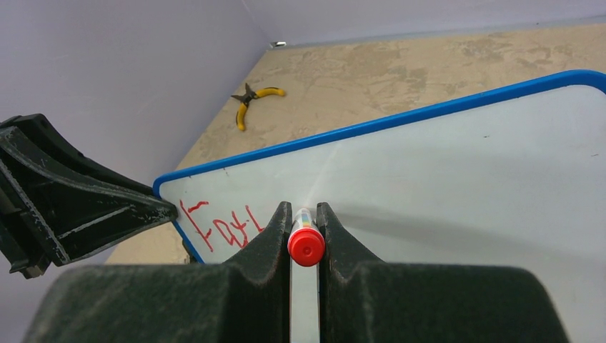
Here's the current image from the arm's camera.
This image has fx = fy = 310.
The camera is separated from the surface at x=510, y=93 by 14.2 centimeters.
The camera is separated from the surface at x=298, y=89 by 60.2 centimeters.
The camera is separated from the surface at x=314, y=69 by 61.5 centimeters.
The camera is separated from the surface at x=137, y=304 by 3.4 centimeters.
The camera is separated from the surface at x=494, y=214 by 17.0 centimeters.
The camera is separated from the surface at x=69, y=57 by 50.3 centimeters.
